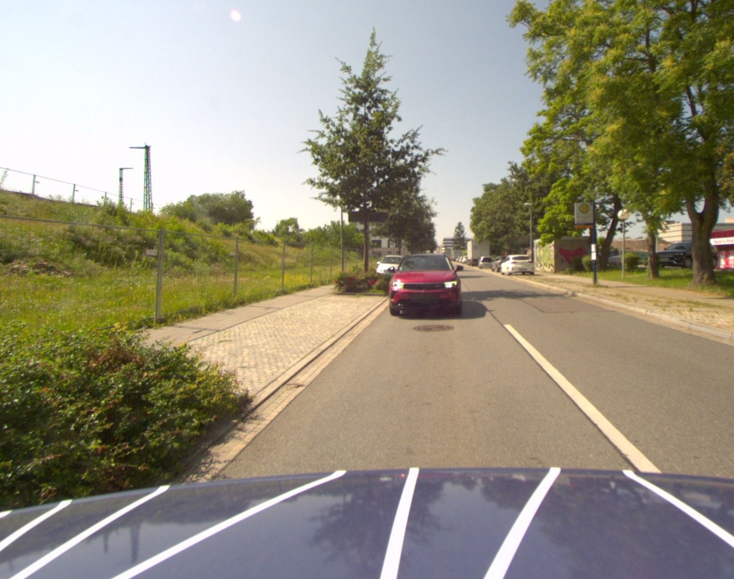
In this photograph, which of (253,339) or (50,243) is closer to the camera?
(253,339)

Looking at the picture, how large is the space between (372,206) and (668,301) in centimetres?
1091

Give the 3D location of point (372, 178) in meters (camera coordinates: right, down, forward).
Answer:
(0.31, -4.19, 15.46)

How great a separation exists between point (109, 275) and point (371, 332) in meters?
15.3

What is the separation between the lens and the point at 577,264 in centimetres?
2730

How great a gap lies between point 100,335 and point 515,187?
45.4 m

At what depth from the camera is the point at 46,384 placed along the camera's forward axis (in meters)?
3.55

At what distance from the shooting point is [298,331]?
9.24 metres

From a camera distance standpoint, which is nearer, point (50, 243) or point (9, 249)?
point (9, 249)

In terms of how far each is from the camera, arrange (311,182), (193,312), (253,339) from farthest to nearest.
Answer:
(311,182) > (193,312) > (253,339)

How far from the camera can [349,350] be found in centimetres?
757

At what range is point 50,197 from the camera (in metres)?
32.1

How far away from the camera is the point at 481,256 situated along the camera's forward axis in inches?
2220

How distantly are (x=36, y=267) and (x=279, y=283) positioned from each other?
27.9 ft

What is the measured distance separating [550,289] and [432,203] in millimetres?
16316

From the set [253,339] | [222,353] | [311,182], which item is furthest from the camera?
[311,182]

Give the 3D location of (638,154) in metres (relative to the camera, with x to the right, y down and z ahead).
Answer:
(10.33, -5.08, 14.35)

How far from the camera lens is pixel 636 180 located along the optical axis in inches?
539

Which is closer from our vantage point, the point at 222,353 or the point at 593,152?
the point at 222,353

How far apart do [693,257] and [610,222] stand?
14144mm

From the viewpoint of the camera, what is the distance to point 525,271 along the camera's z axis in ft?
89.9

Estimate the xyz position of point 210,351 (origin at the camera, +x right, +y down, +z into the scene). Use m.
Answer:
(-2.58, 1.03, 7.55)

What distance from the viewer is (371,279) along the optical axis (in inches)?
660
